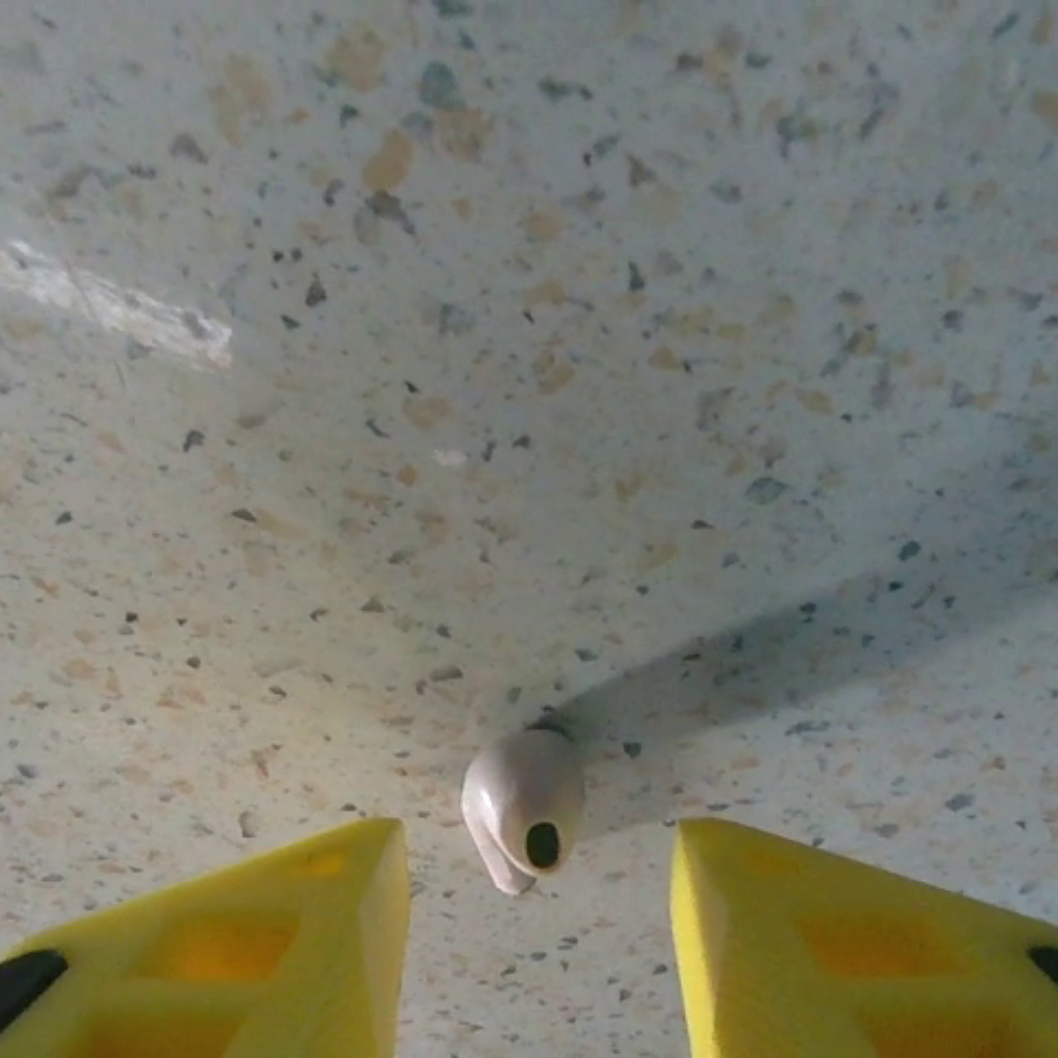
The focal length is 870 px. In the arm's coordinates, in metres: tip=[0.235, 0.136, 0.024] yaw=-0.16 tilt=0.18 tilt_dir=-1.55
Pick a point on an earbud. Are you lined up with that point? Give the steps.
Earbud: pixel (525, 787)
Spot straight below the gripper: (537, 837)
Gap right in the image ≈ -0.002 m
Gap up in the image ≈ 0.004 m
Image right, in the arm's axes = (cos(yaw), sin(yaw)) = (cos(-0.16), sin(-0.16)) = (0.987, -0.159)
Image up, in the arm's axes = (-sin(yaw), cos(yaw)) = (0.159, 0.987)
Move = gap right × image right + gap up × image up = -0.002 × (0.987, -0.159) + 0.004 × (0.159, 0.987) = (-0.001, 0.004) m
New position = tip + move = (0.235, 0.136) + (-0.001, 0.004) = (0.234, 0.140) m
Length of the move = √((-0.001)² + 0.004²) = 0.004 m
Lined up (within 0.02 m)? 0.004 < 0.02, so yes
